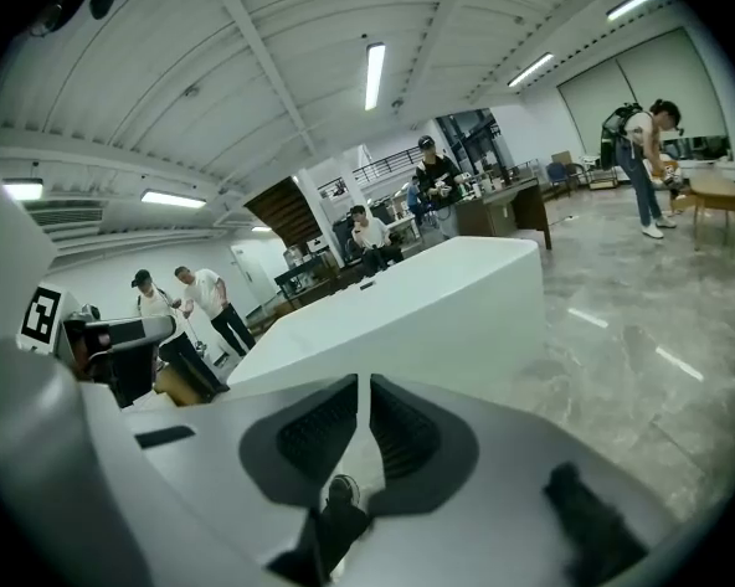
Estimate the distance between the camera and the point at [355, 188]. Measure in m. Approximately 3.41 meters
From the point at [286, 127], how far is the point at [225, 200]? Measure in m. Approximately 2.17 meters
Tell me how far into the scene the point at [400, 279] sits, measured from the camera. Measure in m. Approximately 0.98 meters
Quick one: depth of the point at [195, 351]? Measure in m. Approximately 1.73 meters
